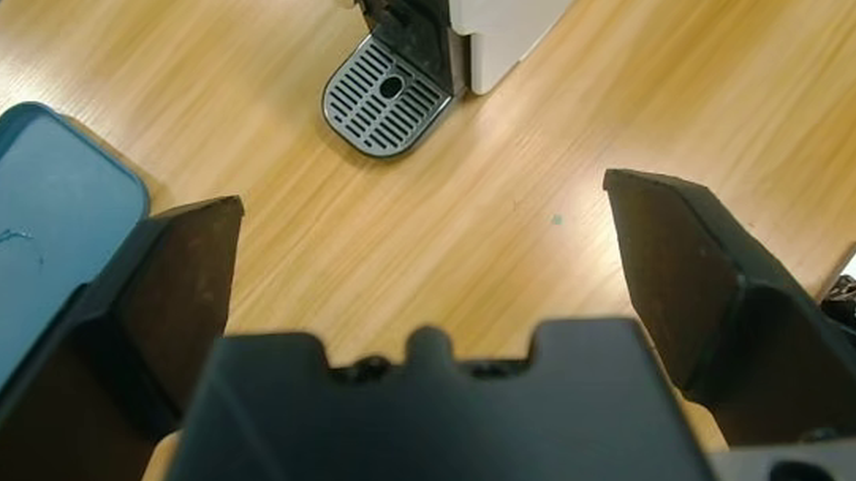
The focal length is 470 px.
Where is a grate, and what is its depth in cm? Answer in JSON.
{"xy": [382, 103], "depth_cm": 35.2}
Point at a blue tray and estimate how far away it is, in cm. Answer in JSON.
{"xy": [41, 206], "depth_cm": 39.0}
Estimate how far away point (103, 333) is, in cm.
7.4
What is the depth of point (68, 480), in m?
0.07
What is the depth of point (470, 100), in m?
0.37
